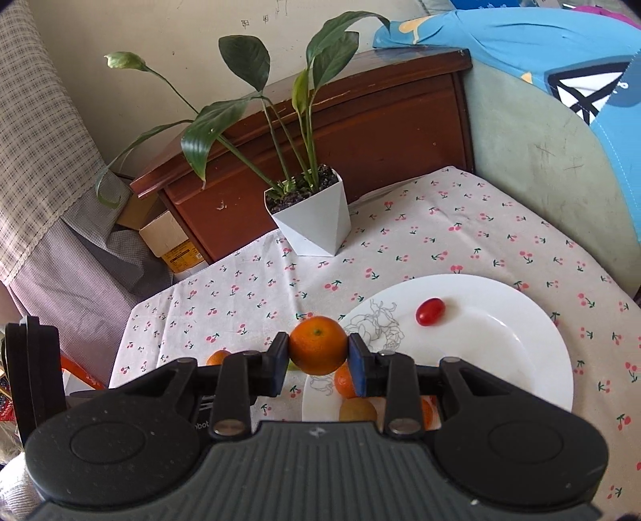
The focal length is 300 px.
(1) What's the range from the camera to the spot at (x=316, y=136) (centimetres)? Answer in JSON.
Solution: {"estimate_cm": 35.5}
(2) Say which is more distant from the camera: the spot at (x=285, y=44) or the spot at (x=425, y=62). Answer in JSON.
Solution: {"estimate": "spot at (x=285, y=44)"}
(3) What depth does the camera see the spot at (x=355, y=399) at (centimetres)? Answer in JSON.
Solution: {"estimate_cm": 19.2}
(4) Which one is farther, camera-wise: the spot at (x=222, y=154) or the spot at (x=301, y=430)? Answer in JSON.
Solution: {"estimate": "spot at (x=222, y=154)"}
